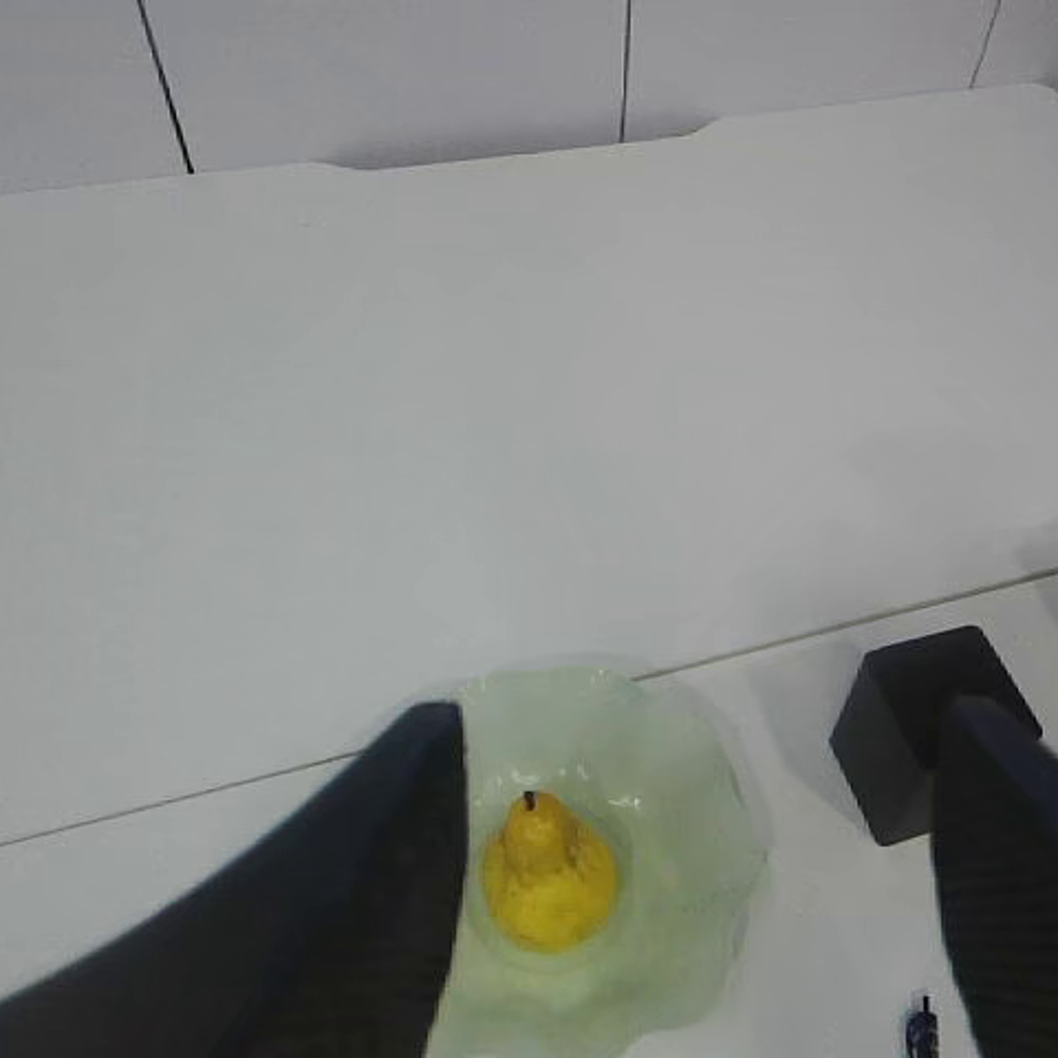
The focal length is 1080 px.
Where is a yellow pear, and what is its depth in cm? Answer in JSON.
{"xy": [549, 869], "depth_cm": 54.8}
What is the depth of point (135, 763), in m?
0.633
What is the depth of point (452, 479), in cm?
79.0
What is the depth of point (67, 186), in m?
0.956
